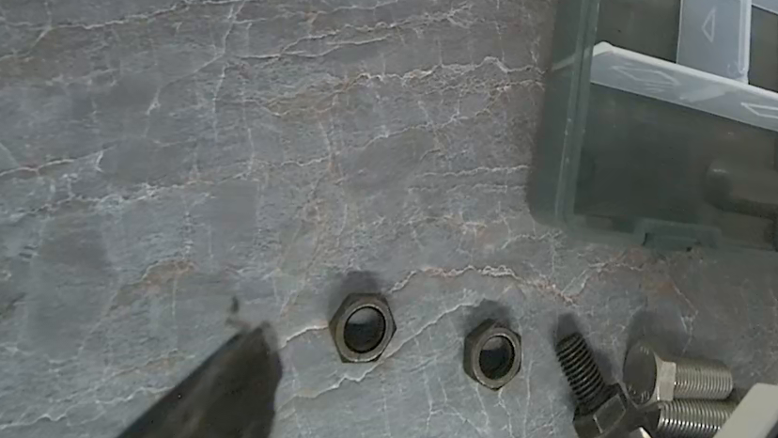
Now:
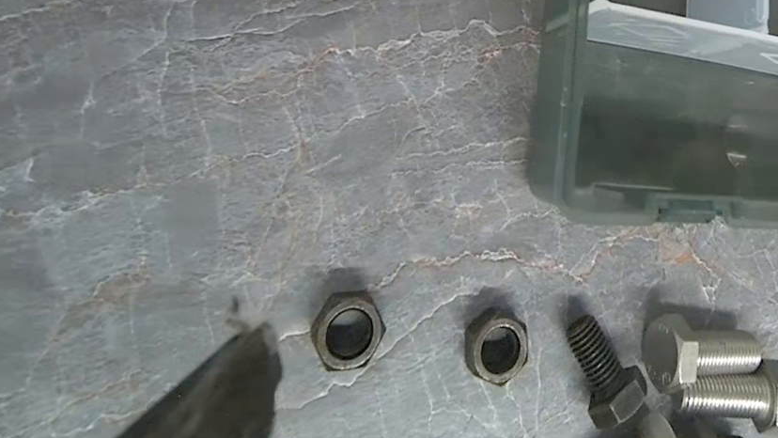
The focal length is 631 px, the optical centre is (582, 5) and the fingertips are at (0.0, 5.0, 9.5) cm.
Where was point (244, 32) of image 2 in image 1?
[290, 53]
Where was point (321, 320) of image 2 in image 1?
[339, 316]
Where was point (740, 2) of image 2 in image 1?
[724, 56]
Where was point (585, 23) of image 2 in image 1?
[589, 64]
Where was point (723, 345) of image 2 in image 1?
[699, 370]
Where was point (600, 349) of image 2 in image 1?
[586, 364]
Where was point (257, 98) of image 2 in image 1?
[297, 112]
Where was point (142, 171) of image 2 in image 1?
[194, 169]
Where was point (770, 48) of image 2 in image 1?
[750, 98]
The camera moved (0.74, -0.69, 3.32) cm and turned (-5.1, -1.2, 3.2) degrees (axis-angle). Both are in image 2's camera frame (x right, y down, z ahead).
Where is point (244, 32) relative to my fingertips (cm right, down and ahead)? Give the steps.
Match in image 1: (290, 53)
Lens distortion: small
With the camera's turn undone = (290, 53) rotated by (5.1, 1.2, -3.2) degrees = (309, 12)
Disparity in x = 309 - 244 = 65 px
Pixels from centre = 309 - 582 = -273 px
Depth = (focal length * move right - pixels from centre * move ahead) / disparity = (631 * 0.74 - (-273) * 3.32) / 65 = (466.94 - (-906.36)) / 65 = 1373.3 / 65 = 21.1 cm
Right of the camera = (x - centre x) * depth / focal length = (244 - 582) * 21.1 / 631 = -11.3 cm
Down from the camera = (y - centre y) * depth / focal length = (32 - 5) * 21.1 / 631 = 0.9 cm
Offset = (right, down, depth) - fingertips = (-11.3, 0.9, 21.1) - (0.0, 5.0, 9.5) = (-11.3, -4.1, 11.6) cm
Is that point where the fingertips would close? no
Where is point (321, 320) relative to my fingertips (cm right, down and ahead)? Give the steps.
Match in image 1: (339, 316)
Lens distortion: small
With the camera's turn undone = (339, 316) rotated by (5.1, 1.2, -3.2) degrees = (379, 259)
Disparity in y = 259 - 320 = -61 px
Pixels from centre = 259 - 5 = 254 px
Depth = (focal length * move down - pixels from centre * move ahead) / disparity = (631 * (-0.69) - 254 * 3.32) / (-61) = (-435.39 - 843.28) / (-61) = -1278.67 / (-61) = 21.0 cm
Right of the camera: about -8.7 cm
Down from the camera: about 9.8 cm
Offset = (right, down, depth) - fingertips = (-8.7, 9.8, 21.0) - (0.0, 5.0, 9.5) = (-8.7, 4.8, 11.5) cm
Is that point where the fingertips would close? no
